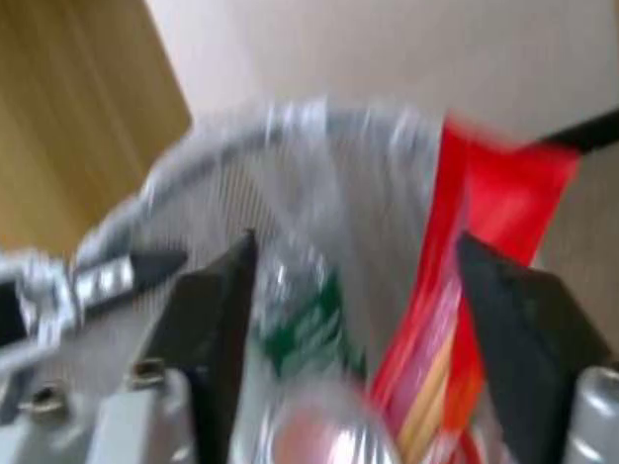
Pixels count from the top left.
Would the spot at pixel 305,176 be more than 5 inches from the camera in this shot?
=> Yes
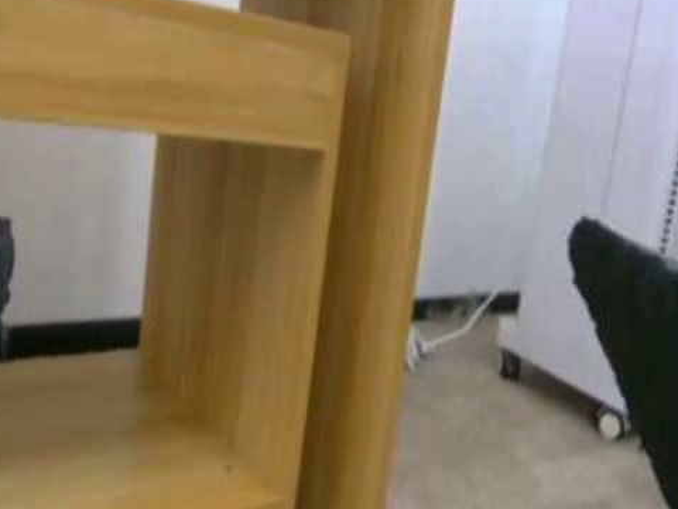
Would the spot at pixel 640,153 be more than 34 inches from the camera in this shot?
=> Yes
